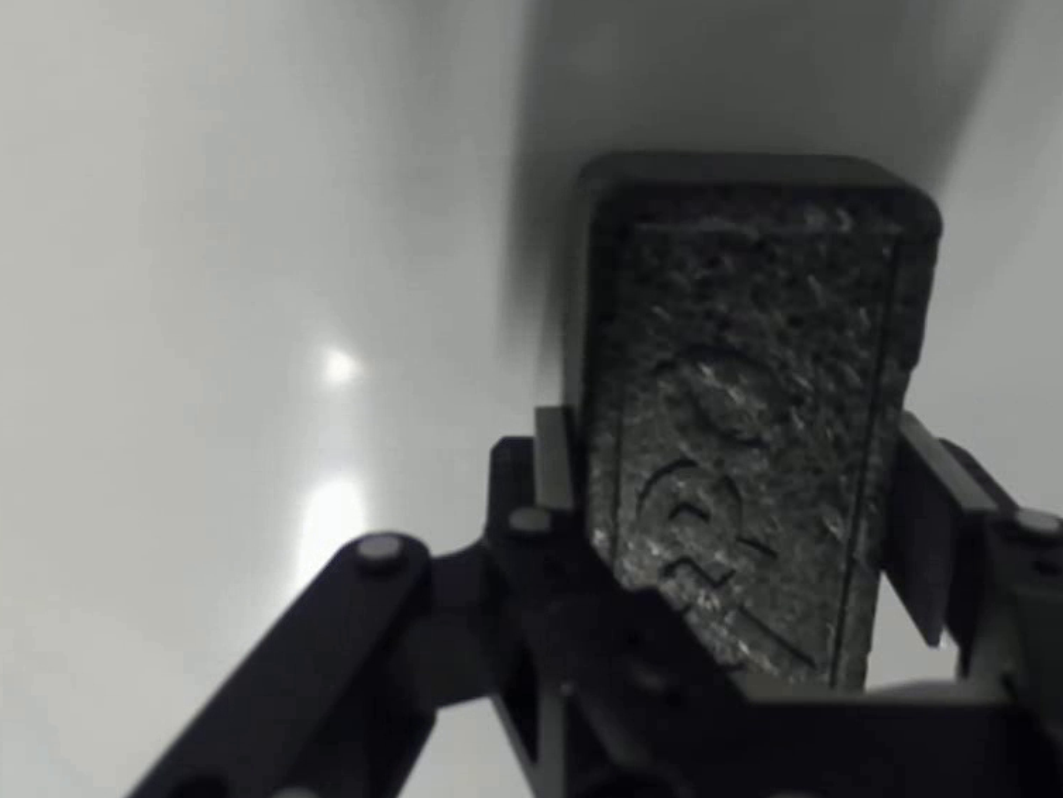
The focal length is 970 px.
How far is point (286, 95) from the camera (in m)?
0.15
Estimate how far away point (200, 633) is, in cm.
19.5
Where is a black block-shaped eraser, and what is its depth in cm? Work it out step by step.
Location: (749, 305)
Endpoints: (579, 387), (893, 440)
Apparent span = sqrt((893 - 579)^2 + (440 - 387)^2) = 318 px
Physical span ≈ 4.8 cm
Distance = focal length * physical span / apparent span = 970 * 4.8 / 318 = 14.6 cm
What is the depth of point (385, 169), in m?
0.16
